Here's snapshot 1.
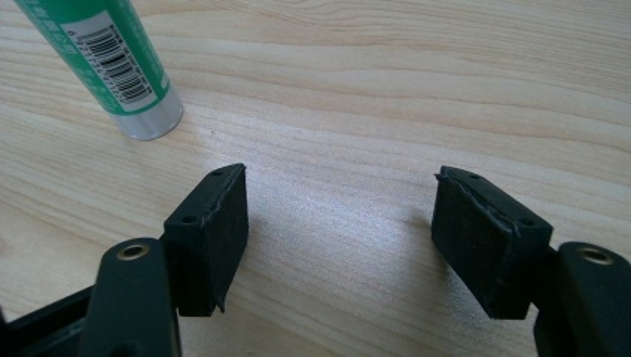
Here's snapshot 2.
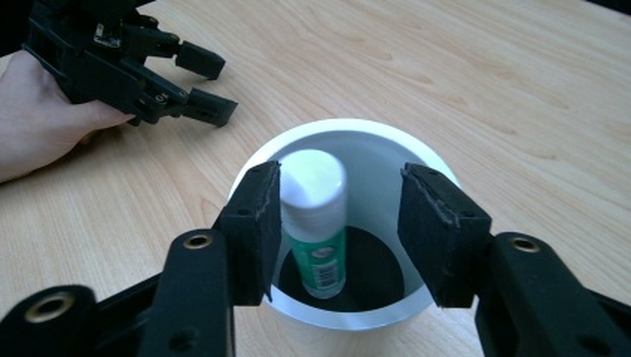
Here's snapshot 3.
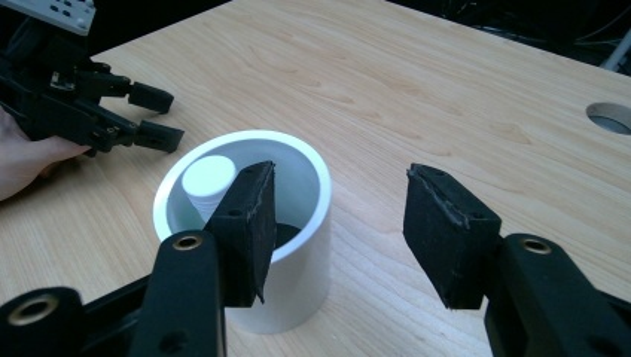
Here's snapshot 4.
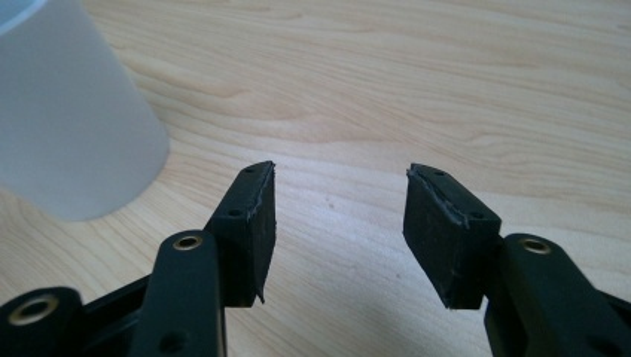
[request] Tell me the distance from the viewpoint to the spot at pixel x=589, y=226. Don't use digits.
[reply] fifteen centimetres
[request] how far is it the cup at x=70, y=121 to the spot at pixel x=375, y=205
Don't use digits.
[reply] fourteen centimetres
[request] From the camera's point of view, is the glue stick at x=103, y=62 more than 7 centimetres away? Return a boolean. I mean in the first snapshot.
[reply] true
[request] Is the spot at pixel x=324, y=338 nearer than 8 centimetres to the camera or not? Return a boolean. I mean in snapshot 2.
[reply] false
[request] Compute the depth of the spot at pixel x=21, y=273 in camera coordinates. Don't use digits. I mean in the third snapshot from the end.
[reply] twenty-one centimetres
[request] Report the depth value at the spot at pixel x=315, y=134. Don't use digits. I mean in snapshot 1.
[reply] thirteen centimetres
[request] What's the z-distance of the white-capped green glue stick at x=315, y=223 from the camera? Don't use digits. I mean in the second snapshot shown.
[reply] ten centimetres
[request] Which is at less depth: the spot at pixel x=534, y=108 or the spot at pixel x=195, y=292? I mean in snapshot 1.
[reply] the spot at pixel x=195, y=292
